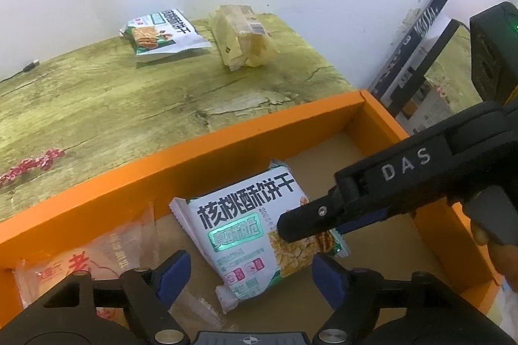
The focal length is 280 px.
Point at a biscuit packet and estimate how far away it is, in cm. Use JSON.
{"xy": [231, 222], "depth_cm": 18.1}
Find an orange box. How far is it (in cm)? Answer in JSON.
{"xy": [200, 166], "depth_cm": 19.2}
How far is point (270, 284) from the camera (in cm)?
16.9
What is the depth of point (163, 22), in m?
0.301
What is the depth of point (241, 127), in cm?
20.2
